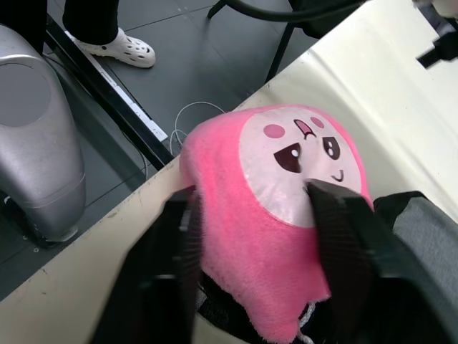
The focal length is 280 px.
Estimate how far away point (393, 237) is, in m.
0.06
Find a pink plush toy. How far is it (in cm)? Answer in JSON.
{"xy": [279, 193], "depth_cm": 9.4}
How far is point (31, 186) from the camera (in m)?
0.28
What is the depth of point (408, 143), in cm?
26.1
